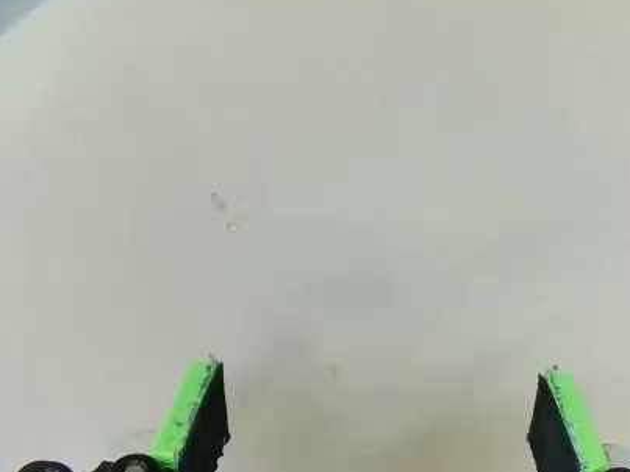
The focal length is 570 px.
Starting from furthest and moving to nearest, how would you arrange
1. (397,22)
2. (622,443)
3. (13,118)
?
(13,118) > (397,22) > (622,443)

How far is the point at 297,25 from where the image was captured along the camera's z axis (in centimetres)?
25.7

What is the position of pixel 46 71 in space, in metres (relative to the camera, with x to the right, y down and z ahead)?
(-0.152, -0.092, 0.286)

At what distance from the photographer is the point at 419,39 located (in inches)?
9.62

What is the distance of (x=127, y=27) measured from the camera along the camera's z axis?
0.909 ft

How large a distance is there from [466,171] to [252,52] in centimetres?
11.5

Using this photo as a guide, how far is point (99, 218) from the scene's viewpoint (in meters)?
0.27

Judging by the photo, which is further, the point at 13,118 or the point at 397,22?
the point at 13,118

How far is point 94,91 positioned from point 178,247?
0.10 m

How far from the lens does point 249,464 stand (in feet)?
0.79

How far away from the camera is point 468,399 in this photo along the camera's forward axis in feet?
0.73

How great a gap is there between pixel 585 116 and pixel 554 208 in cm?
4.5

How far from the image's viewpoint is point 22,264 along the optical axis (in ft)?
0.90

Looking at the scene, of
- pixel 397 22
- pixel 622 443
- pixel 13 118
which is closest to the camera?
pixel 622 443

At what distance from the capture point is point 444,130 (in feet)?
0.78

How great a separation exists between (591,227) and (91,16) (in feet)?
0.91

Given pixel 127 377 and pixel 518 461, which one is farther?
pixel 127 377

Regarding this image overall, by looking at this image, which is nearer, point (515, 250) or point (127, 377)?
point (515, 250)

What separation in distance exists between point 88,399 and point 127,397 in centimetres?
2.4

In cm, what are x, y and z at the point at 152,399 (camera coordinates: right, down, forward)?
(-7.7, 7.6, 25.2)

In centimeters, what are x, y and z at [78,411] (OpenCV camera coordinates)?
(-12.0, 8.8, 26.0)

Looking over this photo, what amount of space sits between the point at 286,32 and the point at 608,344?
0.666 feet

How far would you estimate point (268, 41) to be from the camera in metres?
0.26
